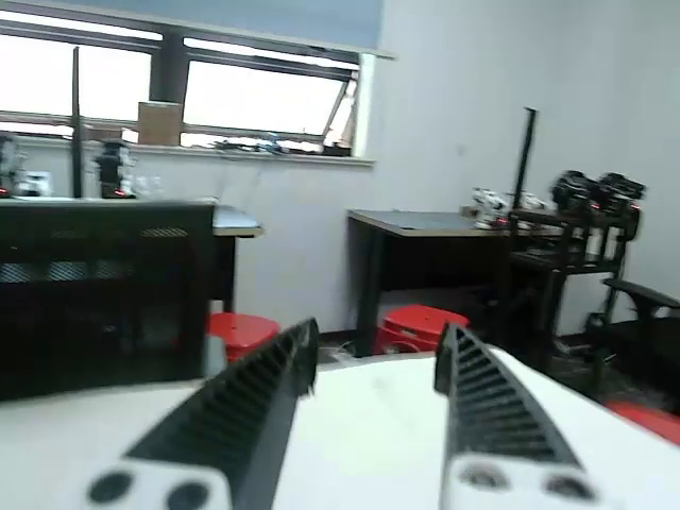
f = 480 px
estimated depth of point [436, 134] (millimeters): 2354
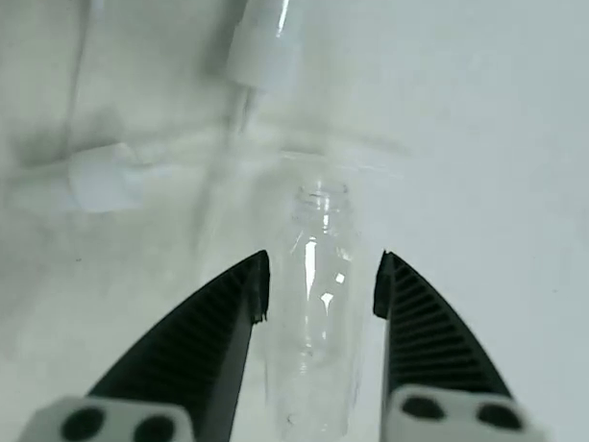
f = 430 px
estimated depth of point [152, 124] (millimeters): 166
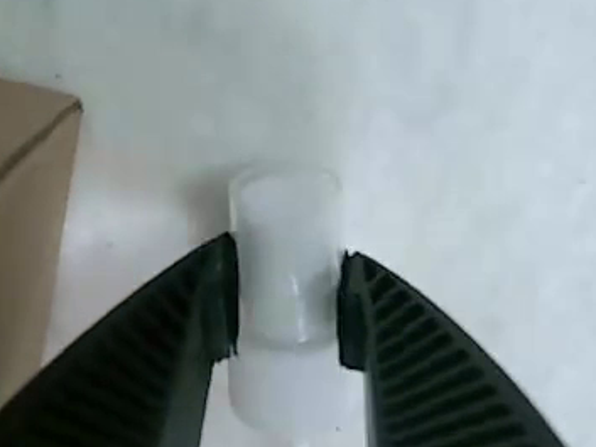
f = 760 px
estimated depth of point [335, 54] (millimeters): 154
